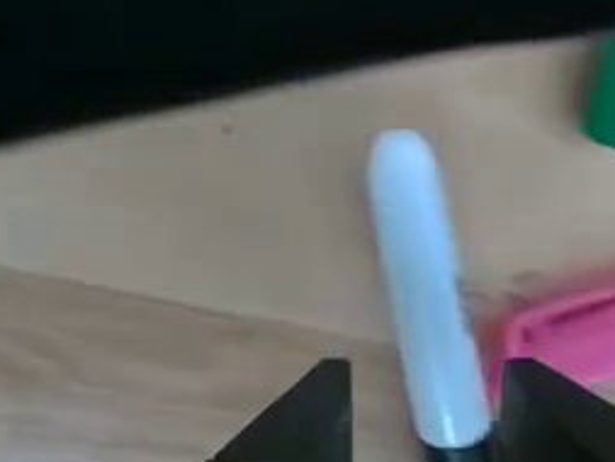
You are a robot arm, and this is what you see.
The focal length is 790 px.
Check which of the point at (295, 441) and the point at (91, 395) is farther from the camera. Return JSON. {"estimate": "point at (91, 395)"}
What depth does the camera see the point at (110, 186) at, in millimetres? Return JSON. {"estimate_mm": 107}
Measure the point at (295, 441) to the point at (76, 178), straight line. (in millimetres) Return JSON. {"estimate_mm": 49}
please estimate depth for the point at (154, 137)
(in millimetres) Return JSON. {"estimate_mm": 106}
